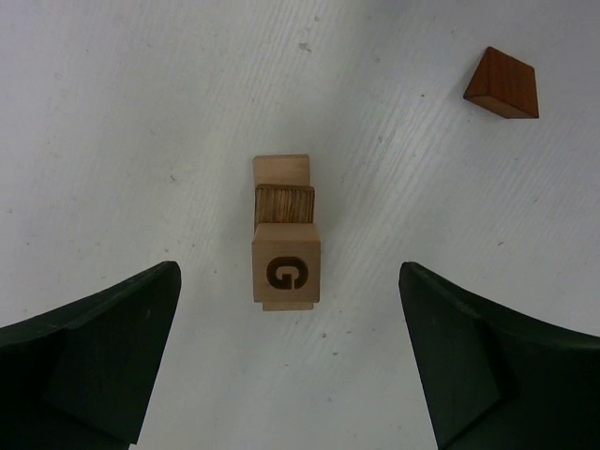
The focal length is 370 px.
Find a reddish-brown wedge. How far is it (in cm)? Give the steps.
Pixel: (503, 84)
Opposite edges: (474, 71), (537, 101)
Size in the image = √((537 - 474)² + (101 - 71)²) = 70 px
Actual size ≈ 3.7 cm
Depth = focal length · actual size / size in the image = 370 · 3.7 / 70 = 19.6 cm
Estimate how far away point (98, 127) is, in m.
0.204
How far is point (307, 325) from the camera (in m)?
0.242
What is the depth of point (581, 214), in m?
0.226
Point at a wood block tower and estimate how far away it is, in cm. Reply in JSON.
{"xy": [284, 233], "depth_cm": 16.6}
